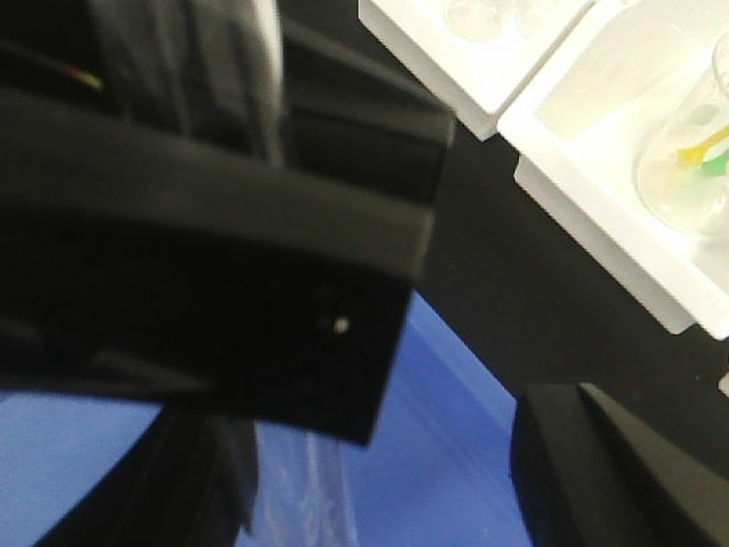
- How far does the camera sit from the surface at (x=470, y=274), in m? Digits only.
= 0.384
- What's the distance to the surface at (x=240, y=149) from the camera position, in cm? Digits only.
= 8.4
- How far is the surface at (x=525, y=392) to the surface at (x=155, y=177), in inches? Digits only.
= 2.6
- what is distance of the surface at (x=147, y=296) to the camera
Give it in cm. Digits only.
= 6.5
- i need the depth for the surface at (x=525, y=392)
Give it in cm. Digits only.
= 10.3
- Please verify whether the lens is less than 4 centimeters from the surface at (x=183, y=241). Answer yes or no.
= no
